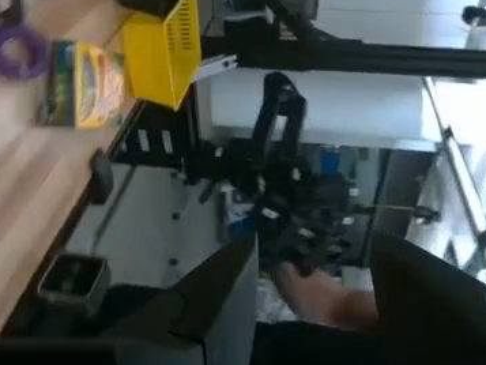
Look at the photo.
* **claw tip to the yellow tray @ (165, 42) distance (mm):** 439
